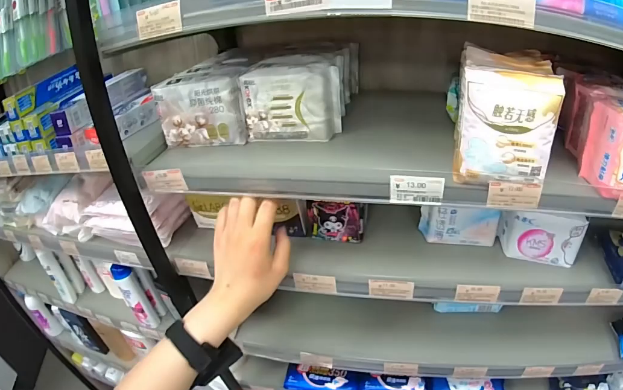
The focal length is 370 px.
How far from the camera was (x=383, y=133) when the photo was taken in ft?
1.531

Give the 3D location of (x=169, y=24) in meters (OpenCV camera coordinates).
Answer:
(-0.142, -0.163, 0.313)

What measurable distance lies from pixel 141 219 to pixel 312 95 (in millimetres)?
267

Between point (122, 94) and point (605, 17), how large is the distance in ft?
2.083

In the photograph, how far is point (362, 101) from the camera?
571 millimetres

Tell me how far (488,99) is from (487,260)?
254 millimetres

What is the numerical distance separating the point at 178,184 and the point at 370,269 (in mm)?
262

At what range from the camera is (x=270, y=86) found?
0.418m

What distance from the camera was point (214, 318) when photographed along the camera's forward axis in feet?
1.246

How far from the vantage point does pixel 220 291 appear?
1.307ft

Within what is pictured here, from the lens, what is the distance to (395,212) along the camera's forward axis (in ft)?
1.780

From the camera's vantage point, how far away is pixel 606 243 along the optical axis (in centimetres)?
39.5

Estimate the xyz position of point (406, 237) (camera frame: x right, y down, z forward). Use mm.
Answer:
(133, 60, 509)

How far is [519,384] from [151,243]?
744 mm

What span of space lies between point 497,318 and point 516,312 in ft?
0.134

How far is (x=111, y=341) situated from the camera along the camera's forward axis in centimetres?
89.2

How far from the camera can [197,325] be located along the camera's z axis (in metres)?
0.374

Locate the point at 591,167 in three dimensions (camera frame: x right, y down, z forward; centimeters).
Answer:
(29.6, -3.5, 31.4)
